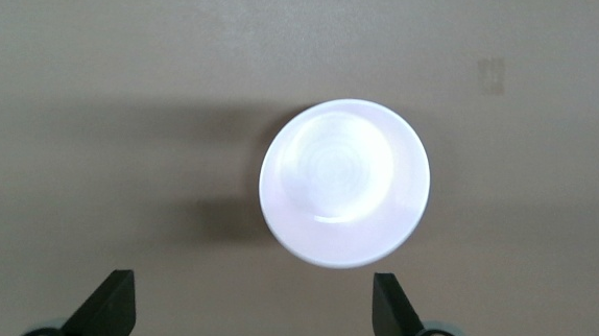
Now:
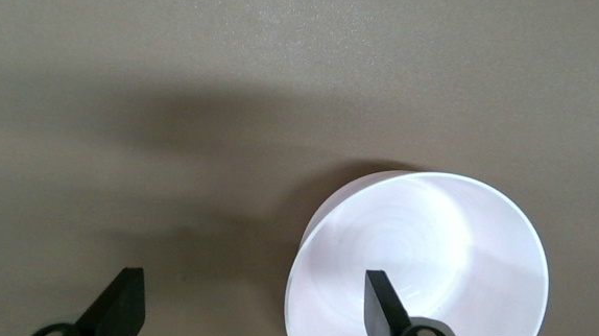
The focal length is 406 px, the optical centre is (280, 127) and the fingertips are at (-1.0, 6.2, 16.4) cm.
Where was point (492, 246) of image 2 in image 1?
[400, 155]
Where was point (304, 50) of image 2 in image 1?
[255, 37]
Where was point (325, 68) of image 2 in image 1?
[271, 47]
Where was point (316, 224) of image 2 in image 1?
[278, 157]
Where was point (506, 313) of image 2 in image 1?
[409, 200]
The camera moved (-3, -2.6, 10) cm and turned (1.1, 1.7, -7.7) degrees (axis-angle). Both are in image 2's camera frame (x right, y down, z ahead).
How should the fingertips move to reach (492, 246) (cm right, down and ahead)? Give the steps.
Same point in image 1: (400, 155)
Lens distortion: small
Corrected for the turn = (400, 155) rotated by (-1.1, -1.7, 7.7) degrees = (382, 177)
Parallax in x = 382 - 492 = -110 px
Pixels from centre = 382 - 280 = 102 px
Depth = (focal length × move right - pixels from centre × move ahead) / parallax = (406 × (-3) - 102 × 10) / (-110) = (-1218 - 1020) / (-110) = -2238 / (-110) = 20.3 cm
Right of the camera = (x - centre x) × depth / focal length = (492 - 280) × 20.3 / 406 = 10.6 cm
Down from the camera = (y - centre y) × depth / focal length = (246 - 127) × 20.3 / 406 = 6.0 cm
From the fingertips = (right, down, depth) - fingertips = (10.6, 6.0, 20.3) - (-1.0, 6.2, 16.4) = (11.6, -0.2, 3.9) cm
Between the fingers? no
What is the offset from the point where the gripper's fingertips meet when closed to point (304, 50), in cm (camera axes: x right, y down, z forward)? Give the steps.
Same point in image 1: (255, 37)
Lens distortion: small
Corrected for the turn = (255, 37) rotated by (-1.1, -1.7, 7.7) degrees = (255, 42)
Parallax in x = 255 - 304 = -49 px
Pixels from centre = 255 - 280 = -25 px
Depth = (focal length × move right - pixels from centre × move ahead) / parallax = (406 × (-3) - (-25) × 10) / (-49) = (-1218 - (-250)) / (-49) = -968 / (-49) = 19.8 cm
Right of the camera = (x - centre x) × depth / focal length = (304 - 280) × 19.8 / 406 = 1.2 cm
Down from the camera = (y - centre y) × depth / focal length = (50 - 127) × 19.8 / 406 = -3.8 cm
From the fingertips = (right, down, depth) - fingertips = (1.2, -3.8, 19.8) - (-1.0, 6.2, 16.4) = (2.2, -10.0, 3.4) cm
Between the fingers? no
